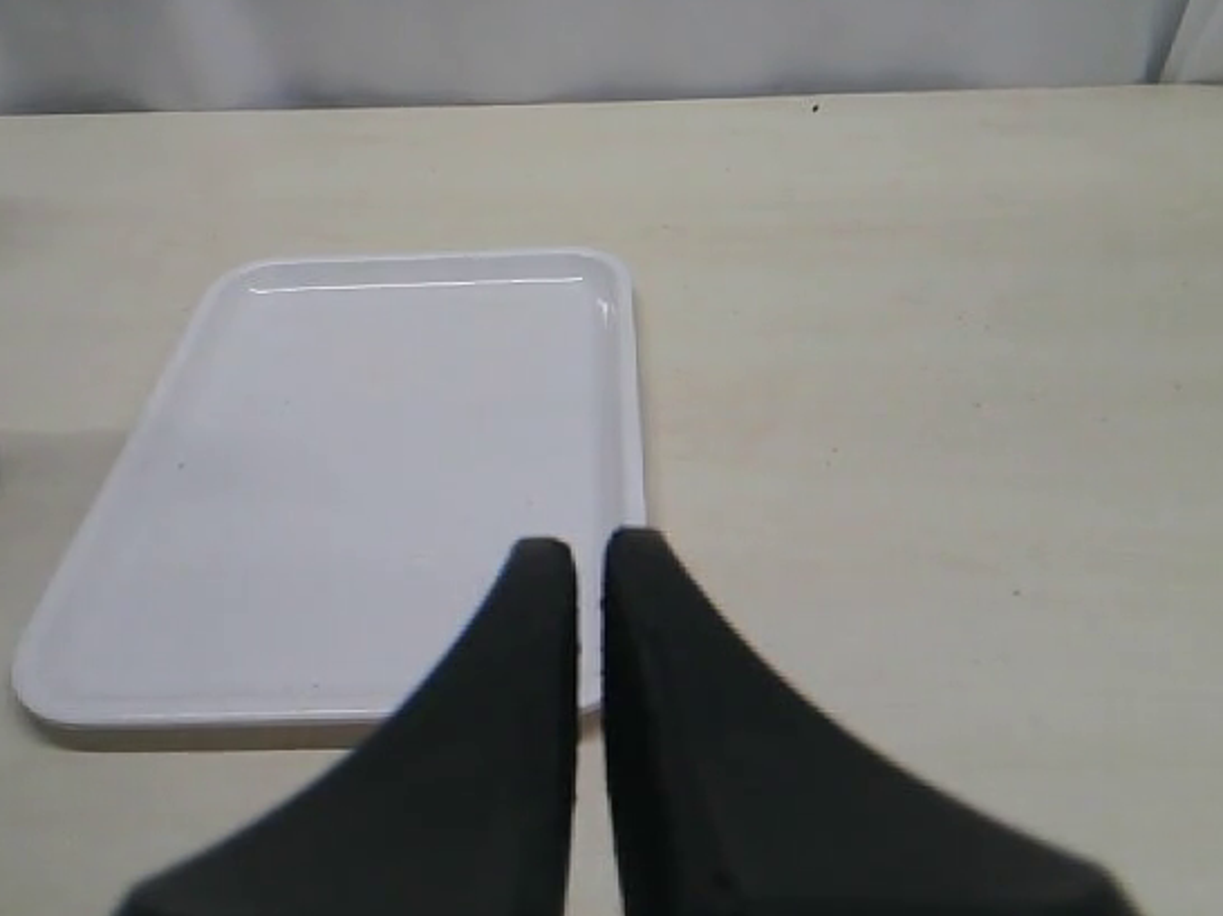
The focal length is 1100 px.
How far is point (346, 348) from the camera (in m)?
0.477
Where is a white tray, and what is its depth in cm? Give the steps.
Location: (359, 424)
Opposite edges: (97, 500), (641, 480)
Size in pixels = √((641 − 97)² + (500 − 480)²) = 544 px
Actual size ≈ 19.5 cm
Distance = focal length × actual size / size in pixels = 1100 × 19.5 / 544 = 39.4 cm
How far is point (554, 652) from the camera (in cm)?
8.9
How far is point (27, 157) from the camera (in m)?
0.651
